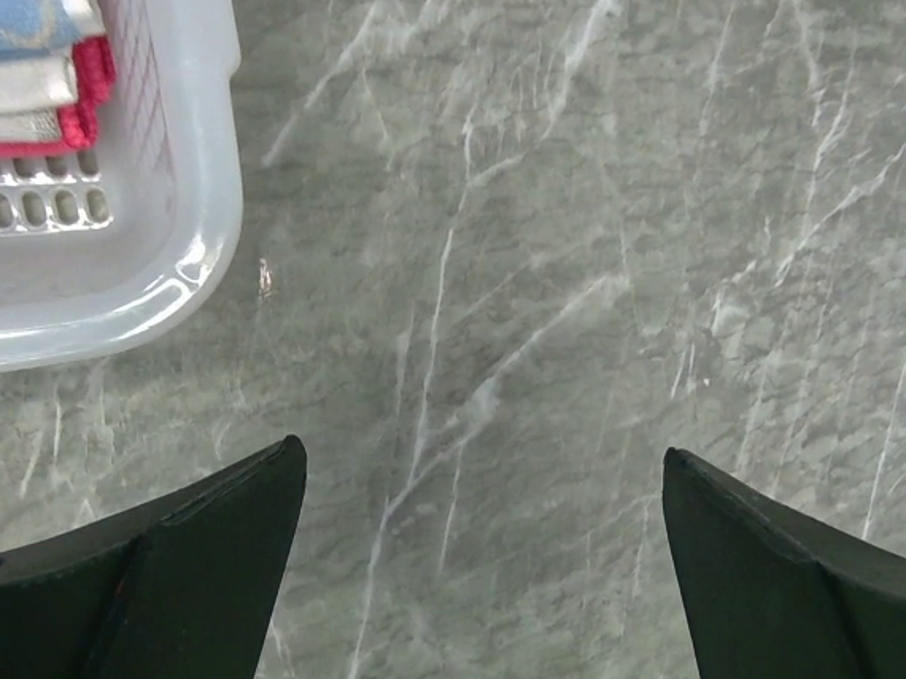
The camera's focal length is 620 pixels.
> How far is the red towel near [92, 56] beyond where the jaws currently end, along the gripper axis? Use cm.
12.5 centimetres
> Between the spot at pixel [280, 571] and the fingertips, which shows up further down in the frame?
the spot at pixel [280, 571]
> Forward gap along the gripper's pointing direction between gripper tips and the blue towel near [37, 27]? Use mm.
103 millimetres
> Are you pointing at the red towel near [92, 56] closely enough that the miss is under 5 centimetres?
no
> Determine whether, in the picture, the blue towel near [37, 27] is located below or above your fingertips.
above
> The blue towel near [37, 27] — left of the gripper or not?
yes
